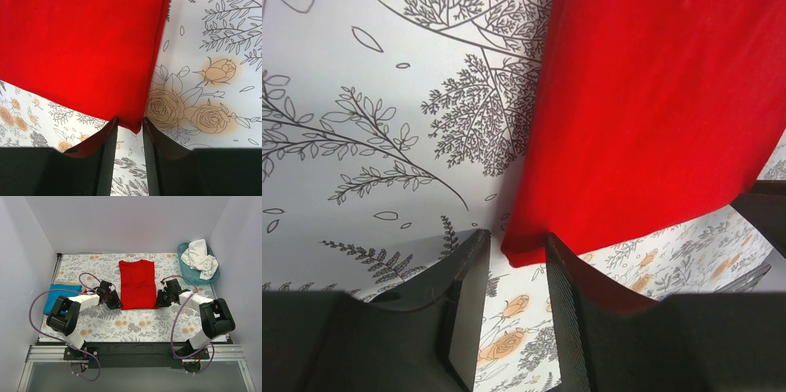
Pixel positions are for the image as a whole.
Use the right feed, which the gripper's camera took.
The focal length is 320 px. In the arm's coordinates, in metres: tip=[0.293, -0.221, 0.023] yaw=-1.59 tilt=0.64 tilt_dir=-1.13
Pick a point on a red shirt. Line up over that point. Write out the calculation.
Red shirt: at (647, 114)
Spot straight below the gripper: (513, 236)
Gap right in the picture ≈ 0.074 m
Gap up in the picture ≈ 0.045 m
Picture right, in the arm's axes = (cos(yaw), sin(yaw)) = (cos(-1.59), sin(-1.59)) = (-0.019, -1.000)
Picture up, in the arm's axes = (-sin(yaw), cos(yaw)) = (1.000, -0.019)
Move = gap right × picture right + gap up × picture up = 0.074 × (-0.019, -1.000) + 0.045 × (1.000, -0.019) = (0.044, -0.075) m
New position = tip + move = (0.293, -0.221) + (0.044, -0.075) = (0.337, -0.296) m
Distance to move = √(0.044² + (-0.075)²) = 0.087 m
Lined up to begin with (within 0.02 m)? 0.087 ≥ 0.02, so no
